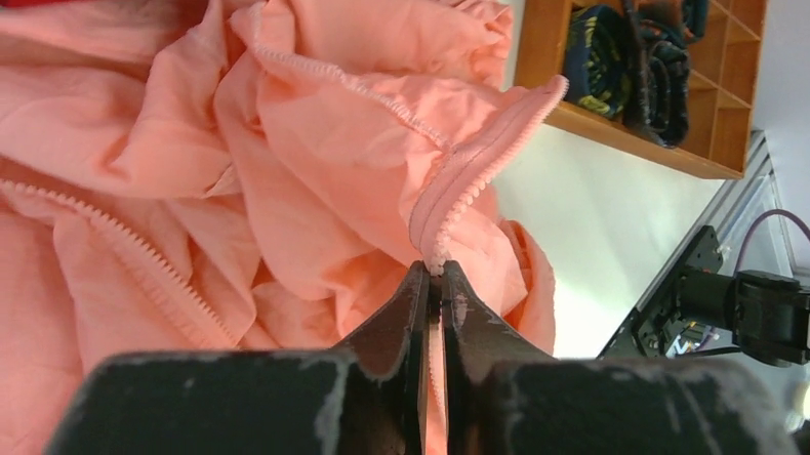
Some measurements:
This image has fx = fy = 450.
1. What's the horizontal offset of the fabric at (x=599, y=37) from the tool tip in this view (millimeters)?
right 130
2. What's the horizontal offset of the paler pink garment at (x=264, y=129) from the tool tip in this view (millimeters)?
left 78
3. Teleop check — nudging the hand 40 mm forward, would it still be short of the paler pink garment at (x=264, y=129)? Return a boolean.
true
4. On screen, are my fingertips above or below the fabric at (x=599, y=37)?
below
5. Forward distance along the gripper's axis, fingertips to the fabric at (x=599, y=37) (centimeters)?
24.9
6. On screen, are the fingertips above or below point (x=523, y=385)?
above
